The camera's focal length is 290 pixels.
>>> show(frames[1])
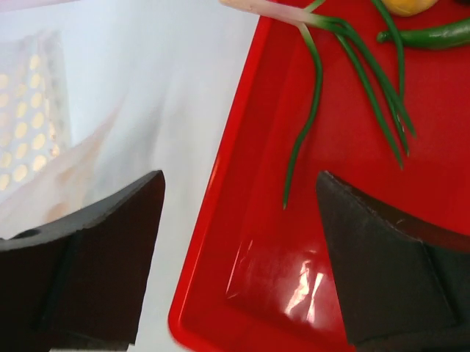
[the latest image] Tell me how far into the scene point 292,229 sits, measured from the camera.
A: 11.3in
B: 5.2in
A
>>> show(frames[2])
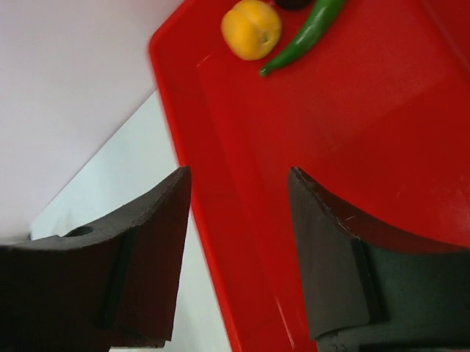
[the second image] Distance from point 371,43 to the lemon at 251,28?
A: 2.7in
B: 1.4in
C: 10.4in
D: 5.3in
D
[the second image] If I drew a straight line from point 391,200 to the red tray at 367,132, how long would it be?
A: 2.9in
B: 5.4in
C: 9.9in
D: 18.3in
A
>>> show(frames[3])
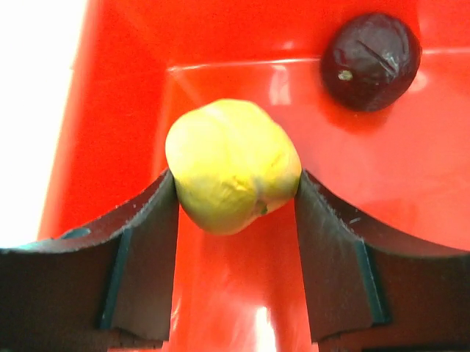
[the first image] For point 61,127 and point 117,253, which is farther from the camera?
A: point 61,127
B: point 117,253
A
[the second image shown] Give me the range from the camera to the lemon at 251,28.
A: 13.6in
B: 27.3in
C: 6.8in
A
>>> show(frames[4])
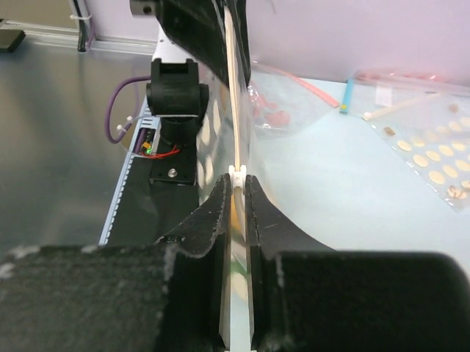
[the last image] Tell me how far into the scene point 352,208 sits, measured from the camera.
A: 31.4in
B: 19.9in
B
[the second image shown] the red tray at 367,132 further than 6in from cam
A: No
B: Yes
B
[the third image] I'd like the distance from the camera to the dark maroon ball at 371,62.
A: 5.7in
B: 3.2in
A
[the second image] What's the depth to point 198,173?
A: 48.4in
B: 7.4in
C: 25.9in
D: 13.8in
D
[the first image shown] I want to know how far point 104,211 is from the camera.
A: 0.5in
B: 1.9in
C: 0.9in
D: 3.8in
D
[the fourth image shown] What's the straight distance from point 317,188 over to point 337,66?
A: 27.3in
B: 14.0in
B
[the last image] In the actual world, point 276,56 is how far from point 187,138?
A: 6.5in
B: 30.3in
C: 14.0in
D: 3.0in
C
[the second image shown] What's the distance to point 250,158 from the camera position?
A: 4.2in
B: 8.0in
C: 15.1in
C
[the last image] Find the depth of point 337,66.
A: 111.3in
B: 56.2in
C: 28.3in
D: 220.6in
C
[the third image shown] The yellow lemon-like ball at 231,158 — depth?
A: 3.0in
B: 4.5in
B
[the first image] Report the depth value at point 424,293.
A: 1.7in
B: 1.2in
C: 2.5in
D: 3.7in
C
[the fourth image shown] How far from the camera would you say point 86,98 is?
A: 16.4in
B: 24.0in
B
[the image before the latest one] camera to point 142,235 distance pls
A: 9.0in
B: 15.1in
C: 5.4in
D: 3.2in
D
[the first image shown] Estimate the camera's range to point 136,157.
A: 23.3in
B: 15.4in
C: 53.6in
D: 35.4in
B
